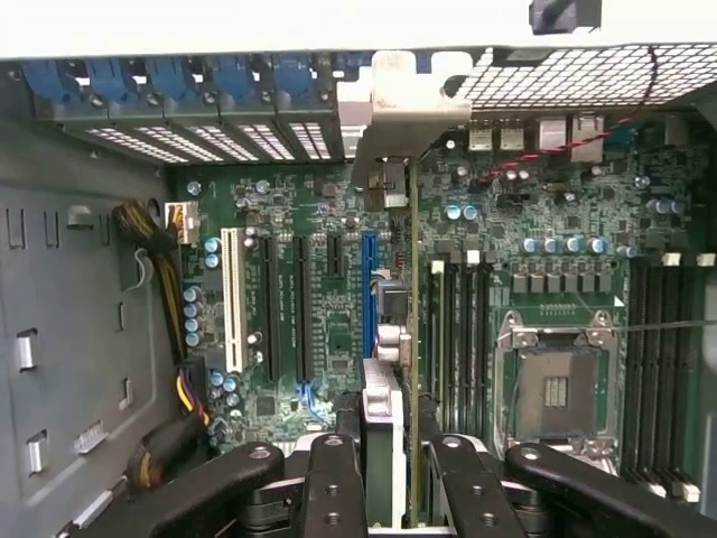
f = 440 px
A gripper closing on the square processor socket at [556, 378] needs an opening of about 48 mm.
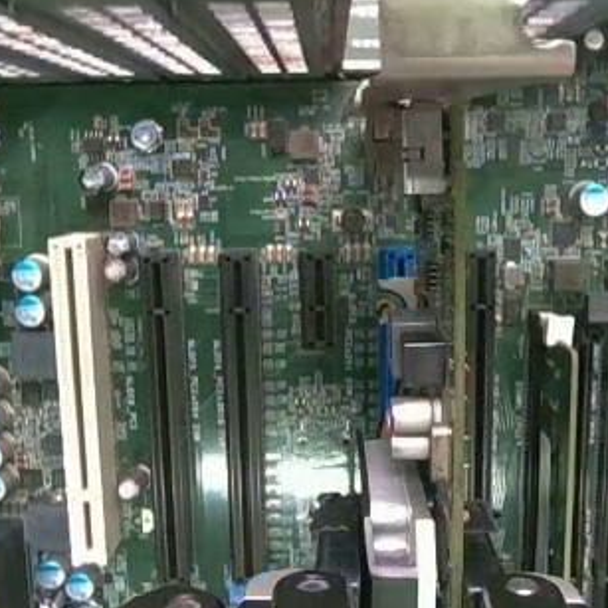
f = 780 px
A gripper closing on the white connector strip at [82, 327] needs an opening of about 13 mm.
